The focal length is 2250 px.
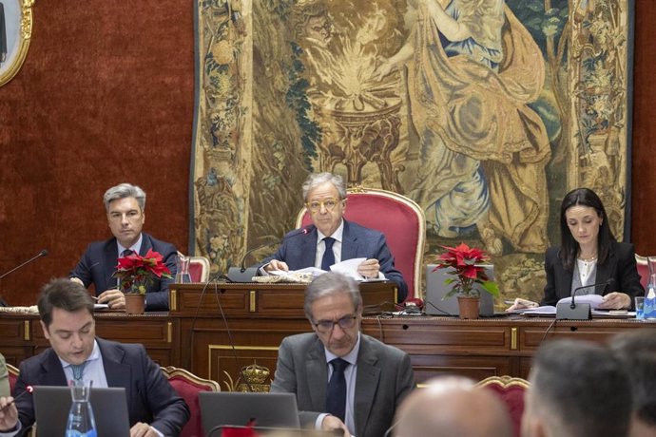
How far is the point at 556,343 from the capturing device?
13.0 feet

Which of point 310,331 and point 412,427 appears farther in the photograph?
point 310,331

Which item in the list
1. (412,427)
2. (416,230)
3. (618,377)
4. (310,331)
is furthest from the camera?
(416,230)

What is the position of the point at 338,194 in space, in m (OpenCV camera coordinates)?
(0.06, -0.14, 13.15)

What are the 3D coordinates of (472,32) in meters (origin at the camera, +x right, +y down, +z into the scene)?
(0.99, -1.27, 15.35)

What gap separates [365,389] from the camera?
8.37m

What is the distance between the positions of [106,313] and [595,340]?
2.89 m

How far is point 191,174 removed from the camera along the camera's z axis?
15897 millimetres

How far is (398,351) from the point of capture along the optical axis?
8535mm

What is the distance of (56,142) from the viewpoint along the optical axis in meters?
16.7

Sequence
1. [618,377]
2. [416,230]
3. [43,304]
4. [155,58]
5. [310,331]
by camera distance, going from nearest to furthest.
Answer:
1. [618,377]
2. [43,304]
3. [310,331]
4. [416,230]
5. [155,58]

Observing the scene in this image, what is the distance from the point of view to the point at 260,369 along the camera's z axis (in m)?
11.0

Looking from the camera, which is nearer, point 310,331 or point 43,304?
point 43,304

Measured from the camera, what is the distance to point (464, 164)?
50.5ft

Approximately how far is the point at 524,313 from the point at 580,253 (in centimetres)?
131

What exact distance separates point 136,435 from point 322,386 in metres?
1.00

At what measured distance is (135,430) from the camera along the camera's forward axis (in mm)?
7850

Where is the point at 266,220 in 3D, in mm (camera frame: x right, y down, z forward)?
(-427, 17, 15653)

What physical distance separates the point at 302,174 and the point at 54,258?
2144 mm

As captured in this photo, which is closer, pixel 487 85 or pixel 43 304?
pixel 43 304

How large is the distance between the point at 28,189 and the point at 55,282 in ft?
26.6

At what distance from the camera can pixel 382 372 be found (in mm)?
8428

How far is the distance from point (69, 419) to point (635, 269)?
5998 mm
